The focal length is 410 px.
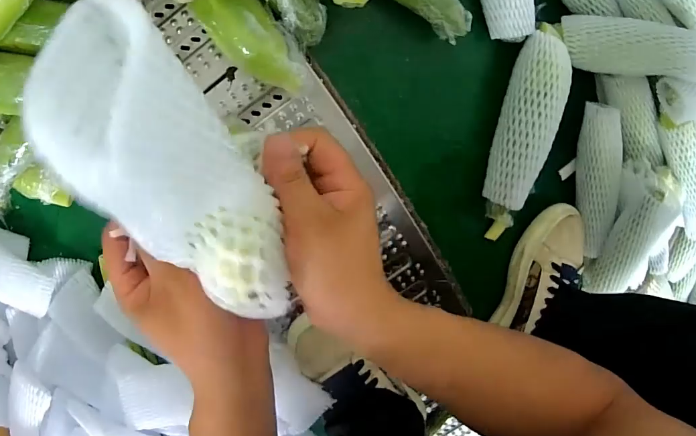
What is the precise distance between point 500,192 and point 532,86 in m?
0.128

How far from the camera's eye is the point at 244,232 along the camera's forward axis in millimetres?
202

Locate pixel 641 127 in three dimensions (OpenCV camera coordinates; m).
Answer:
(0.394, -0.127, 0.440)

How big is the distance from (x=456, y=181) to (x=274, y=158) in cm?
31.4

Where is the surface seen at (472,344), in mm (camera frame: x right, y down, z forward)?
(82, 81, 251)

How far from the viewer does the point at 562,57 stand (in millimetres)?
401

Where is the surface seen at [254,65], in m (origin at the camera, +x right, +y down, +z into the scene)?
(-0.083, -0.140, 0.354)

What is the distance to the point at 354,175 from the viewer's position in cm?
25.3

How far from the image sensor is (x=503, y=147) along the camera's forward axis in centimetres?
44.5

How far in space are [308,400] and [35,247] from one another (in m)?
0.386

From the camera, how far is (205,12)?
1.064 feet

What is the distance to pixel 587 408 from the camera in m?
0.241

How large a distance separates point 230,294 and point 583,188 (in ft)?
1.600

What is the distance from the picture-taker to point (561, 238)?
18.93 inches

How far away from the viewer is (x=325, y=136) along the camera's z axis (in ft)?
0.817

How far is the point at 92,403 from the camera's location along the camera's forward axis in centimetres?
40.1
